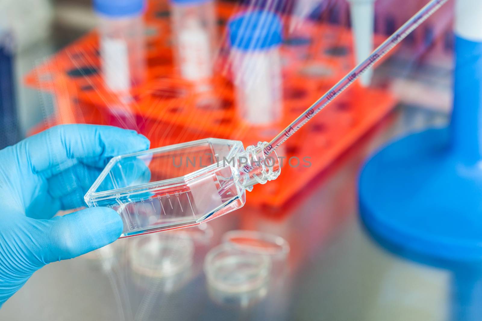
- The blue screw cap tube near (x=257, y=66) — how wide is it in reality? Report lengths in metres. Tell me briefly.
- Edge to edge, the blue screw cap tube near (x=257, y=66) spans 0.030 meters.
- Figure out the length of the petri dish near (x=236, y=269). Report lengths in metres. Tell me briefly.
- The span of the petri dish near (x=236, y=269) along its longest direction is 0.038 meters.
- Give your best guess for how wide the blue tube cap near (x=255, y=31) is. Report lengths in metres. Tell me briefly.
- The width across the blue tube cap near (x=255, y=31) works out to 0.032 meters.
